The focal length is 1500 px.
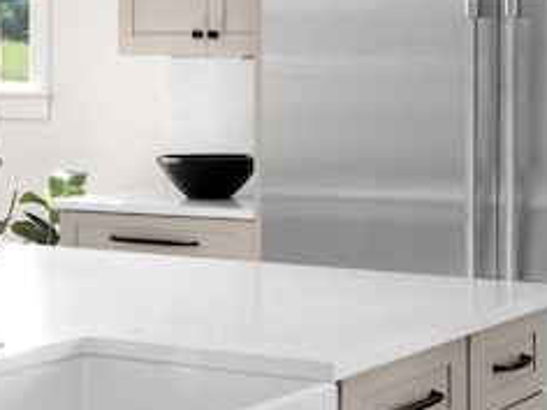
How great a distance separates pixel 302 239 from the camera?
4196 mm

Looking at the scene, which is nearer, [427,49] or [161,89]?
[427,49]

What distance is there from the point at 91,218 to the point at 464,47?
1339 millimetres

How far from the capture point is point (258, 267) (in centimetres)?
288

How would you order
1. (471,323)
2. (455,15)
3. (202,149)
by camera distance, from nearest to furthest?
(471,323) → (455,15) → (202,149)

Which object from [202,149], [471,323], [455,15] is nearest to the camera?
[471,323]

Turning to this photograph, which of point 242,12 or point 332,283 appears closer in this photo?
point 332,283

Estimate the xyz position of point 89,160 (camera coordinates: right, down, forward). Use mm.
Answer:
(-666, -159, 5455)

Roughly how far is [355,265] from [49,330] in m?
2.02

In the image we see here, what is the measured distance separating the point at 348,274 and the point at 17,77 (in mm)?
3207

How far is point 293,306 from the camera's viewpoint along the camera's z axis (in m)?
2.38

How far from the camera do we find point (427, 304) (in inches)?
94.2

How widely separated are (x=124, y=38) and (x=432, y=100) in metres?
1.20

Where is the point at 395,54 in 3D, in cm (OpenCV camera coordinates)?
(33, -40, 402)

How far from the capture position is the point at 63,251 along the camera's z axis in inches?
123

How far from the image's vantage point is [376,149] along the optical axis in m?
4.07

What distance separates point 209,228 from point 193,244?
0.07m

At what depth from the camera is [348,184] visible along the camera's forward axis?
4120 mm

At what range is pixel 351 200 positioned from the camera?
412 cm

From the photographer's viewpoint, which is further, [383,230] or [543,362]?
[383,230]

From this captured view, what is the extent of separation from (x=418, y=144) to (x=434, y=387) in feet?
6.01

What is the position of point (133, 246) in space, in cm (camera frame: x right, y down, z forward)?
(-42, 13, 453)

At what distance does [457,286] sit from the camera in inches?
103
